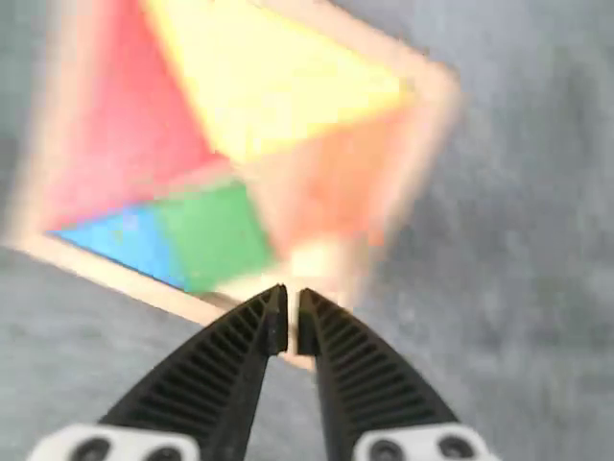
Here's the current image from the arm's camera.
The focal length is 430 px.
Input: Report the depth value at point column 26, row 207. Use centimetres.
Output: 16.6 cm
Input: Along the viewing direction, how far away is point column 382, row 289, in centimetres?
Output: 18.2 cm
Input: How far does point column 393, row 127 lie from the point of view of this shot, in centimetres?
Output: 15.8 cm
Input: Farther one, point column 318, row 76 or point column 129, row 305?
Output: point column 129, row 305
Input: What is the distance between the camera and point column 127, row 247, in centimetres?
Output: 16.6 cm
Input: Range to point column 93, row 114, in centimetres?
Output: 15.7 cm
